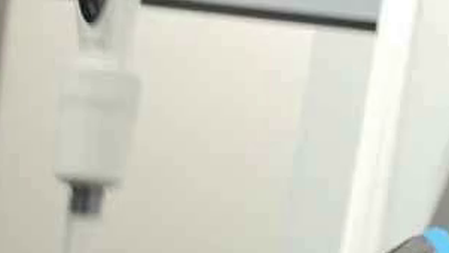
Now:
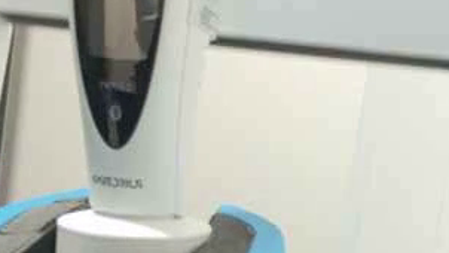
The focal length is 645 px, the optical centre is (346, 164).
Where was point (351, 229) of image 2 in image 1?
[298, 193]
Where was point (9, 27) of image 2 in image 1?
out of view
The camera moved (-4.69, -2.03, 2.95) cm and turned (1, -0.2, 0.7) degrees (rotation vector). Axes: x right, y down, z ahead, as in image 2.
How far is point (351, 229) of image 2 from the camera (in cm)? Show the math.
Match in image 1: (298, 193)
Lens distortion: small
With the camera's turn undone = (298, 193) rotated by (-1, 0.2, -0.7) degrees = (301, 205)
Parallax in x = 301 - 351 = -50 px
Pixels from centre = 301 - 346 = -45 px
Depth = (focal length * move right - pixels from centre * move ahead) / parallax = (645 * (-4.69) - (-45) * 2.95) / (-50) = (-3025.05 - (-132.75)) / (-50) = -2892.3 / (-50) = 57.8 cm
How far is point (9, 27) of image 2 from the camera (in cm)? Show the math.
Match in image 1: out of view, so can't triangulate
Depth by eye ≈ 35.0 cm
